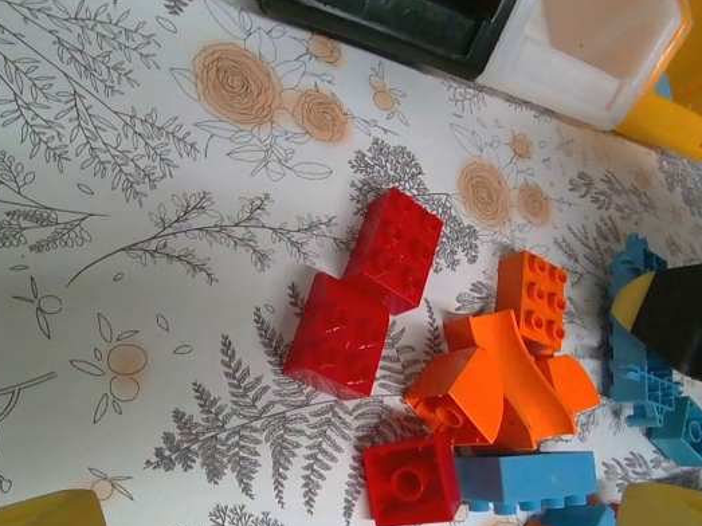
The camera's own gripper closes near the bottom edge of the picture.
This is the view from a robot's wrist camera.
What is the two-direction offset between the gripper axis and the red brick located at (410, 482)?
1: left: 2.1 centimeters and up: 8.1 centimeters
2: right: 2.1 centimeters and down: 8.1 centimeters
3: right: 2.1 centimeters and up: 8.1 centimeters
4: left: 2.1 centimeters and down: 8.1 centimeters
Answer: 2
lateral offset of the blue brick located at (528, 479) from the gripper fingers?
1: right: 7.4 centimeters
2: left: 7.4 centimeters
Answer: 1
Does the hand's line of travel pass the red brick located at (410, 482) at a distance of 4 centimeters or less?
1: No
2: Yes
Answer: 1
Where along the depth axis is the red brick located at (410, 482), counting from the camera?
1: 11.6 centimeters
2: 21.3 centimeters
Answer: 2
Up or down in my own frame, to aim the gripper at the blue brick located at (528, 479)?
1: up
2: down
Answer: 2
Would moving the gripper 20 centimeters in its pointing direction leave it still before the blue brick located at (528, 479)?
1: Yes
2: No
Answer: 2
